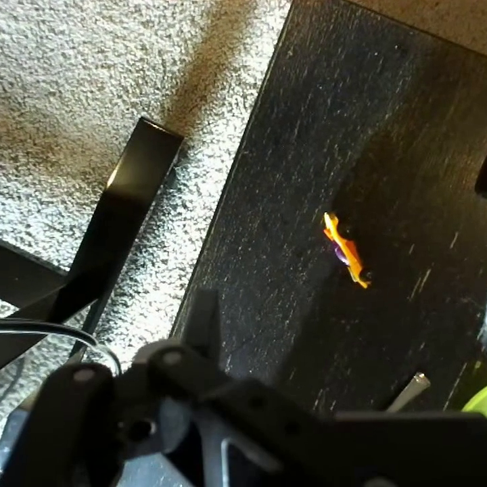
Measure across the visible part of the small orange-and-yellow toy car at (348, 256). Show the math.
Actual size ≈ 7.9 cm
Edges: (326, 212), (365, 287)
Apparent size = sqrt((365 - 326)^2 + (287 - 212)^2) = 85 px
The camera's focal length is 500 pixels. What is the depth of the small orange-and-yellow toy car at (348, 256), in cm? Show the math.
Distance from the camera = focal length * actual size / apparent size = 500 * 7.9 / 85 = 46.5 cm
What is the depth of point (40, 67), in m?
0.82
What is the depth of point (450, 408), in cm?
47.0
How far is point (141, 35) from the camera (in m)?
0.81
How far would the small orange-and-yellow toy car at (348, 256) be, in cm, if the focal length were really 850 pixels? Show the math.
Distance from the camera = focal length * actual size / apparent size = 850 * 7.9 / 85 = 79.0 cm
